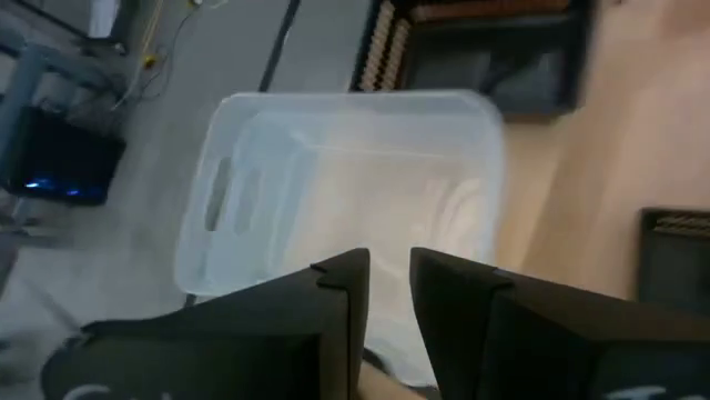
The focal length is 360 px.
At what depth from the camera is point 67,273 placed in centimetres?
196.3

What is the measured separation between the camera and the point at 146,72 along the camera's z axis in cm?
199.1

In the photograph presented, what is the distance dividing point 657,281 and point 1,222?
305.1 cm

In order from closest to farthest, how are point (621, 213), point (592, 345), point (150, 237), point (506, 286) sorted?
point (592, 345) → point (506, 286) → point (621, 213) → point (150, 237)

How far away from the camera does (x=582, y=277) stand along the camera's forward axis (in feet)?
1.114

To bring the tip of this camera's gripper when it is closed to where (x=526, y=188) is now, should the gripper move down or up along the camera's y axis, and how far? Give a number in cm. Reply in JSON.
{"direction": "up", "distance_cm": 3.6}

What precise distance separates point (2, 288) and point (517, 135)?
124.01 inches

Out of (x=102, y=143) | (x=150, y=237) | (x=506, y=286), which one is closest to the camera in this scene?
(x=506, y=286)

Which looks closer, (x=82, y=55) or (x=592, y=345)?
(x=592, y=345)

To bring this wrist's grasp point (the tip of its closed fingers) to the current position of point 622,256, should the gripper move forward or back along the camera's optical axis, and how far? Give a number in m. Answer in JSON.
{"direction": "forward", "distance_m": 0.218}

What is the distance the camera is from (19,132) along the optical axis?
1.740m

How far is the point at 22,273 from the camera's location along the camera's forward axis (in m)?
2.204

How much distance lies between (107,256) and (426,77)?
200.3cm

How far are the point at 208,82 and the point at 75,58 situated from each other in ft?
3.574

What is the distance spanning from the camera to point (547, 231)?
1.196ft

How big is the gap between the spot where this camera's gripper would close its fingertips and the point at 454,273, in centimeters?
3.5

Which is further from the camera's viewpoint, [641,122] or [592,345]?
[641,122]

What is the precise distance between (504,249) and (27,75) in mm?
2573

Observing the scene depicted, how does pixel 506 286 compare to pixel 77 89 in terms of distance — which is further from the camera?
pixel 77 89

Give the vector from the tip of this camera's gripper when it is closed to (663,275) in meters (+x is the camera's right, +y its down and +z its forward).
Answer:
(0.254, 0.042, 0.198)

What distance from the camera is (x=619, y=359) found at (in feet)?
0.117

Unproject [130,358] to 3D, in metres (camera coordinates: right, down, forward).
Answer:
(-0.023, 0.015, 0.035)

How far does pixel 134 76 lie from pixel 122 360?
8.154ft

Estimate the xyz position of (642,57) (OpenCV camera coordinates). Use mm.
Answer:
(288, -148, 360)

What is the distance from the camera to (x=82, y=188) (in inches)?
77.05

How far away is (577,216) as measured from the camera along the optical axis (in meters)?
0.355

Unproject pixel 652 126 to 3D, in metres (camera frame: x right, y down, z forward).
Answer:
(0.284, -0.075, 0.342)
